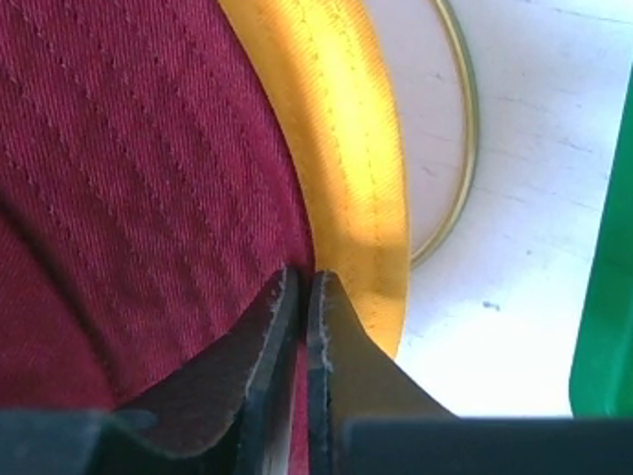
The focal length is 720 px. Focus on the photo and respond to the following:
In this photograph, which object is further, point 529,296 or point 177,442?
point 529,296

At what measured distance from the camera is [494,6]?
0.691 ft

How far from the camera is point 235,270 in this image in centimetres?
16.2

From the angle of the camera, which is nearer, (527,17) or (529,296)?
(527,17)

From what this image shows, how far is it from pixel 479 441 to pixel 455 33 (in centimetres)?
20.2

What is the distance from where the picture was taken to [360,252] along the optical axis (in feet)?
0.487

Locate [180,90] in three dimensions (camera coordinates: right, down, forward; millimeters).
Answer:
(-27, -30, 144)

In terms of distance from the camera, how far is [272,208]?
152 mm

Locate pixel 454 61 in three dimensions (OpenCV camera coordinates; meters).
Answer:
(0.044, -0.056, 0.227)

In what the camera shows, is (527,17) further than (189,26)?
Yes

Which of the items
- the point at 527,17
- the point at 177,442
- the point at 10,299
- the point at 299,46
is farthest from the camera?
the point at 527,17

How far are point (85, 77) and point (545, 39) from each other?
129mm

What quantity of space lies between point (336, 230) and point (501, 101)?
0.324ft

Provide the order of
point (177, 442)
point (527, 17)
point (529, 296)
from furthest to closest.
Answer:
point (529, 296), point (527, 17), point (177, 442)

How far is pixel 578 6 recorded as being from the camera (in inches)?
7.57

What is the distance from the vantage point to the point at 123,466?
0.141ft

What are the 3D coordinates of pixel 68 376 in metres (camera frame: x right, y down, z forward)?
(-0.064, 0.036, 0.190)

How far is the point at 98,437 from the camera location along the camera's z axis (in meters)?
0.040

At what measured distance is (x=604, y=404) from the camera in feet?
0.506

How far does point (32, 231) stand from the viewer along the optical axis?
0.164 metres

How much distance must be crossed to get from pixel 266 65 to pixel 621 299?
85 millimetres

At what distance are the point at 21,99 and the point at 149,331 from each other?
2.45 inches

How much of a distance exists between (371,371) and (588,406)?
0.085 m
